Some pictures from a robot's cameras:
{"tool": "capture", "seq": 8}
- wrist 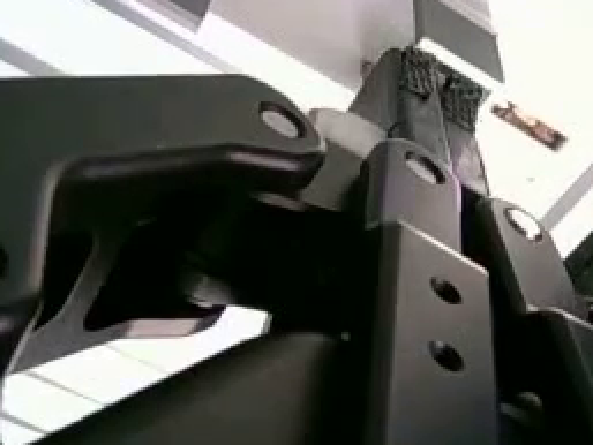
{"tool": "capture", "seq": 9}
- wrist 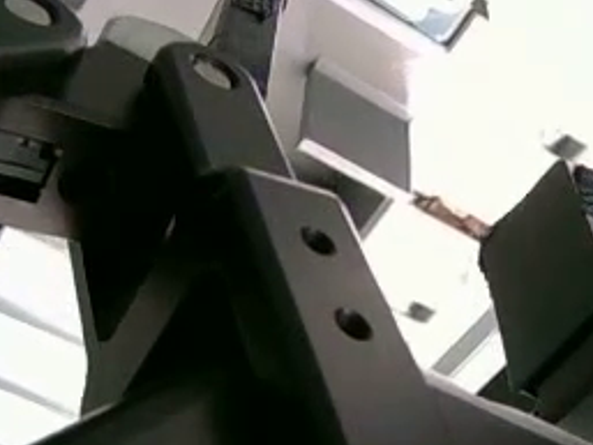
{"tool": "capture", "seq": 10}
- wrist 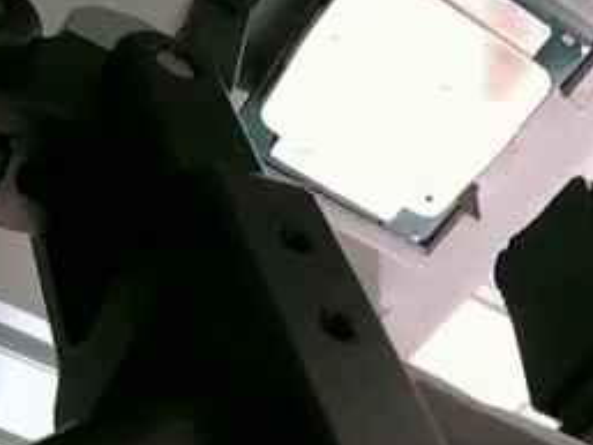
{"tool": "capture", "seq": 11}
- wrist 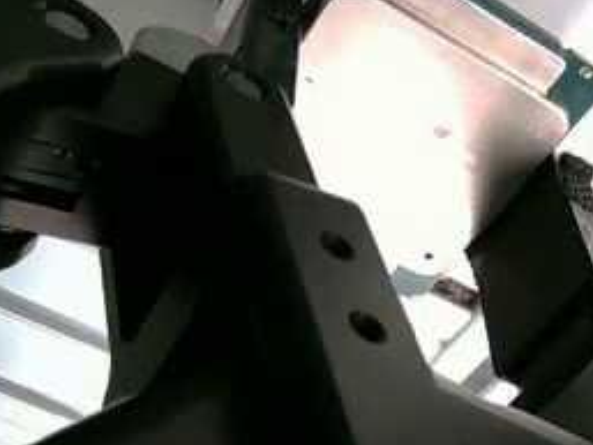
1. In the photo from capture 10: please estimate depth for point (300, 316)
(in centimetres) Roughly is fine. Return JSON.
{"estimate_cm": 8}
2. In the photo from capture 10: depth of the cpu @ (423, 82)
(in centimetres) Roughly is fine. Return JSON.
{"estimate_cm": 17}
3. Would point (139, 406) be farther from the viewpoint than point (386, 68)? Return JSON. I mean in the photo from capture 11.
{"estimate": false}
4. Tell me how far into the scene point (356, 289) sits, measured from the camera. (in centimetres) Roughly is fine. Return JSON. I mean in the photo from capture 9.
{"estimate_cm": 9}
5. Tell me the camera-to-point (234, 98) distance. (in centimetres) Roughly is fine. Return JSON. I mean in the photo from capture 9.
{"estimate_cm": 11}
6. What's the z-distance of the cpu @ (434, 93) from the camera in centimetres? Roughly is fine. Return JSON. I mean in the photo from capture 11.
{"estimate_cm": 15}
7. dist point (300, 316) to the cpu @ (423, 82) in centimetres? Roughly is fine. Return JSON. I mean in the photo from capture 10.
{"estimate_cm": 9}
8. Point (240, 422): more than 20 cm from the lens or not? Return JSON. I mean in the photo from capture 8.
{"estimate": false}
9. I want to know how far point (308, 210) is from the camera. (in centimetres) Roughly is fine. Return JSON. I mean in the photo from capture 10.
{"estimate_cm": 10}
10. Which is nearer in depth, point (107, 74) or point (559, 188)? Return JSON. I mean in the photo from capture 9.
{"estimate": "point (107, 74)"}
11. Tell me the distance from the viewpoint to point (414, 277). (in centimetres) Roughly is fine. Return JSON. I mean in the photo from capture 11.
{"estimate_cm": 17}
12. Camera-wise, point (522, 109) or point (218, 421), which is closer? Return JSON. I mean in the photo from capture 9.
{"estimate": "point (218, 421)"}
